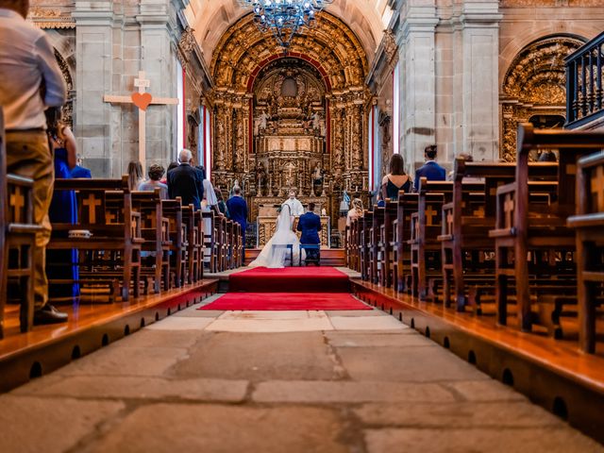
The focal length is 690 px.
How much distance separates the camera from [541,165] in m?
4.25

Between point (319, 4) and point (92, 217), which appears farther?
point (319, 4)

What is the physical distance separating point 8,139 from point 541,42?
42.9ft

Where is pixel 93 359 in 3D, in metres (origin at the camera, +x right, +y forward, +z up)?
(-1.03, 3.42, -0.66)

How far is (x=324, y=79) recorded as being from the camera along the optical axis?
22406mm

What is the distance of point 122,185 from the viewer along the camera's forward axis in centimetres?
513

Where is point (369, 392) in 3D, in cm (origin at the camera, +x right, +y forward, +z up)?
(26, 266, -64)

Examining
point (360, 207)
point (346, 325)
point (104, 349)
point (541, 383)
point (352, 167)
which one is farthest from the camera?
point (352, 167)

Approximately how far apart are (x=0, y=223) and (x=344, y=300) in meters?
5.06

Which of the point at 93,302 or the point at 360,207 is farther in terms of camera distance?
the point at 360,207

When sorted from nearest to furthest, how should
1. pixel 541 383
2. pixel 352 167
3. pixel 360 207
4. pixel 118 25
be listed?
pixel 541 383 < pixel 118 25 < pixel 360 207 < pixel 352 167

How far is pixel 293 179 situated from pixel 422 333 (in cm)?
1703

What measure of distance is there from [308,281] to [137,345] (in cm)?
544

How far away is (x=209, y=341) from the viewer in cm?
409

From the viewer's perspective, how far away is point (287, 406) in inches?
94.9

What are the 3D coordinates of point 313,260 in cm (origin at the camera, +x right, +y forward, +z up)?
(24, 1425, -69)

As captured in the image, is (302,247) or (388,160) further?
(388,160)

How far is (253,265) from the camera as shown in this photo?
13.7 metres

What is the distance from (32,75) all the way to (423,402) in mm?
2386

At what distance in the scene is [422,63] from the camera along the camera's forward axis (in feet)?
45.5

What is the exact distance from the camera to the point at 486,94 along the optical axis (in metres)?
13.7

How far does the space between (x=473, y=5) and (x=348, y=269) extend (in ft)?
18.9

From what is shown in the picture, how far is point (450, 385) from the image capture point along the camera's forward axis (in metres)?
2.79
